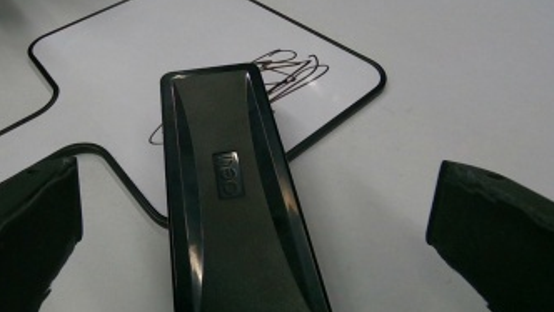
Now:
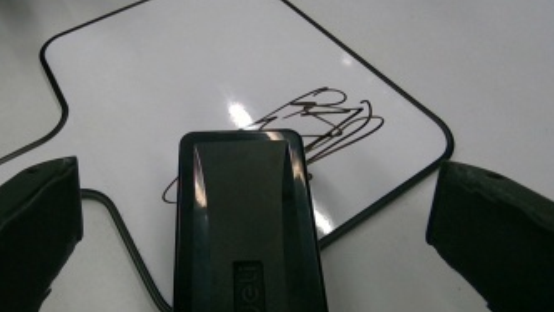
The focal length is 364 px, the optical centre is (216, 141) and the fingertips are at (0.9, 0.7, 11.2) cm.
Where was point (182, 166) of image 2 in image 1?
[164, 97]
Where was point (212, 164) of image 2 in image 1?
[188, 93]
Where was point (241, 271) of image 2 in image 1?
[220, 158]
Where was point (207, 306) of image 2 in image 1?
[197, 194]
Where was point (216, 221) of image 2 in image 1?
[195, 130]
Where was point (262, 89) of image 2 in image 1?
[227, 56]
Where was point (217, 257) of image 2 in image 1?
[199, 153]
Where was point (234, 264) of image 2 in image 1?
[213, 155]
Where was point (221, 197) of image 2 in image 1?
[198, 115]
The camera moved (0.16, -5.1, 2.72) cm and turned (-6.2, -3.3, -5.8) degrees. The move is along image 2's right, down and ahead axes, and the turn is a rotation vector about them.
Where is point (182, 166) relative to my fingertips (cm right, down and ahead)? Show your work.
In image 1: (164, 97)
Lens distortion: small
Corrected for the turn = (164, 97) rotated by (6.2, 3.3, 5.8) degrees = (191, 53)
Parallax in y = 53 - 166 = -113 px
Pixels from centre = 53 - 141 = -88 px
Depth = (focal length * move down - pixels from centre * move ahead) / parallax = (364 * (-5.1) - (-88) * 2.72) / (-113) = (-1856.4 - (-239.36)) / (-113) = -1617.04 / (-113) = 14.3 cm
Right of the camera = (x - centre x) * depth / focal length = (182 - 216) * 14.3 / 364 = -1.3 cm
Down from the camera = (y - centre y) * depth / focal length = (166 - 141) * 14.3 / 364 = 1.0 cm
From the fingertips = (right, down, depth) - fingertips = (-1.3, 1.0, 14.3) - (0.9, 0.7, 11.2) = (-2.2, 0.3, 3.1) cm
Is that point where the fingertips would close? no
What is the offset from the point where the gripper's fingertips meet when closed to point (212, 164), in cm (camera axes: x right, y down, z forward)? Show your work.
In image 1: (188, 93)
Lens distortion: small
Corrected for the turn = (188, 93) rotated by (6.2, 3.3, 5.8) degrees = (216, 51)
Parallax in y = 51 - 164 = -113 px
Pixels from centre = 51 - 141 = -90 px
Depth = (focal length * move down - pixels from centre * move ahead) / parallax = (364 * (-5.1) - (-90) * 2.72) / (-113) = (-1856.4 - (-244.8)) / (-113) = -1611.6 / (-113) = 14.3 cm
Right of the camera = (x - centre x) * depth / focal length = (212 - 216) * 14.3 / 364 = -0.2 cm
Down from the camera = (y - centre y) * depth / focal length = (164 - 141) * 14.3 / 364 = 0.9 cm
From the fingertips = (right, down, depth) - fingertips = (-0.2, 0.9, 14.3) - (0.9, 0.7, 11.2) = (-1.1, 0.2, 3.1) cm
Is that point where the fingertips would close? no
